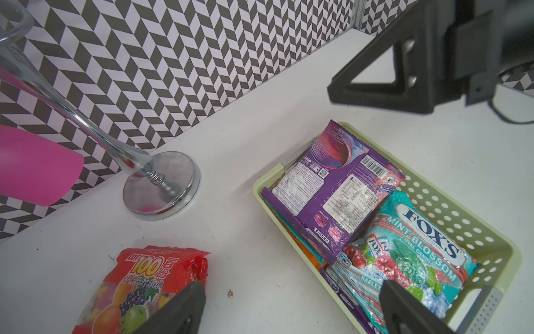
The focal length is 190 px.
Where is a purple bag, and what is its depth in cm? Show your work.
Pixel: (327, 194)
Edge pixels: (295, 229), (373, 149)
Apparent size = √((373 − 295)² + (229 − 149)²) = 112 px
Physical size ≈ 16.0 cm
Distance = focal length × physical size / apparent size = 190 × 16.0 / 112 = 27.1 cm
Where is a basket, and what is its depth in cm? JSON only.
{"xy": [490, 247], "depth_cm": 24.4}
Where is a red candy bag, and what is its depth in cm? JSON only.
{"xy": [153, 272], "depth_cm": 28.4}
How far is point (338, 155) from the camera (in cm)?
29.8
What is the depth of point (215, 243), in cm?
34.7
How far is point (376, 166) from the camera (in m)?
0.269
